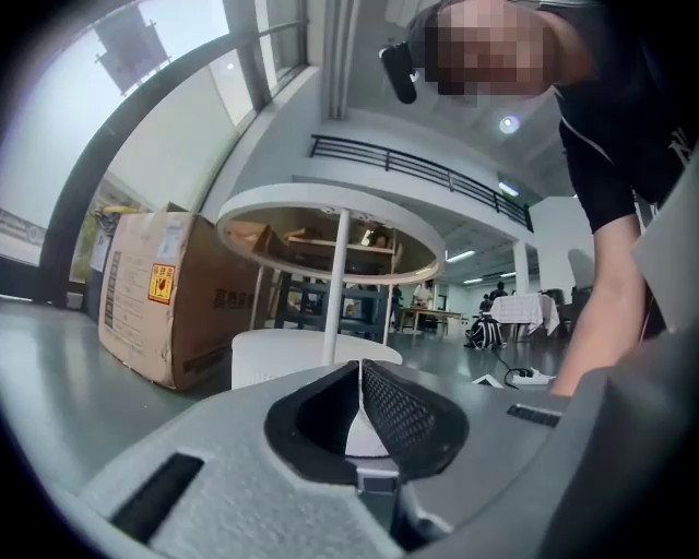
What's the range from the camera to the spot at pixel x=253, y=334? (Unit: metres) Roughly is fine. Number only.
0.4
At which pixel can you see a desk leg, and how far away, in metres?
x=336, y=283, 0.2 m
